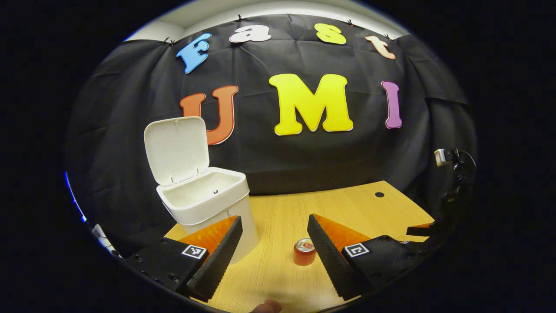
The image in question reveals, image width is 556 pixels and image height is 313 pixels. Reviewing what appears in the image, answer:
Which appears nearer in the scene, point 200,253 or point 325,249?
point 200,253

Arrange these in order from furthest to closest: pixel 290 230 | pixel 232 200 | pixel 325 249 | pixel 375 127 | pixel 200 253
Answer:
pixel 375 127 → pixel 290 230 → pixel 232 200 → pixel 325 249 → pixel 200 253

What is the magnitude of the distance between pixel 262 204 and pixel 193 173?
1.311 feet

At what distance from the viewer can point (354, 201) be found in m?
0.57

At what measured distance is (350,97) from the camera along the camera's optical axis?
0.51 metres

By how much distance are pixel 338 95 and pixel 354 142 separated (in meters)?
0.25

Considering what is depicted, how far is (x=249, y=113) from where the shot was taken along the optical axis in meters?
0.54

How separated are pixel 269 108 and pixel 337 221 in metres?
0.59

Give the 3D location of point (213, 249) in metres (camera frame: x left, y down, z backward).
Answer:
(0.046, 0.074, -0.074)

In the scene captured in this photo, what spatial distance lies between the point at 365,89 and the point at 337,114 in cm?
22.8

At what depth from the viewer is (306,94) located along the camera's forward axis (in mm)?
506

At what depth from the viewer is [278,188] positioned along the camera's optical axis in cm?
68.9

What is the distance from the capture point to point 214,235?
9.4 cm

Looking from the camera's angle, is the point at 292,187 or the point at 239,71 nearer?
the point at 239,71

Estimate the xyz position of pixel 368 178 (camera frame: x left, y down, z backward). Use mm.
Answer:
(-515, 113, -662)

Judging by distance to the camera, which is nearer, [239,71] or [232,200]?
[232,200]

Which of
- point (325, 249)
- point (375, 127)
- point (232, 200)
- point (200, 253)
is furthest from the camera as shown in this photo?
point (375, 127)

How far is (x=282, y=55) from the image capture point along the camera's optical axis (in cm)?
46.4

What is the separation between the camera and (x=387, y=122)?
0.50 m

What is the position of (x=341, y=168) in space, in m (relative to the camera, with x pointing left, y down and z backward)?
(-0.315, 0.047, -0.628)

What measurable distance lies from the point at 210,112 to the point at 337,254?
2.167 ft

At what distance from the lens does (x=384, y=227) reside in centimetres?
34.6

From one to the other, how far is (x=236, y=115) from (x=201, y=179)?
331 mm
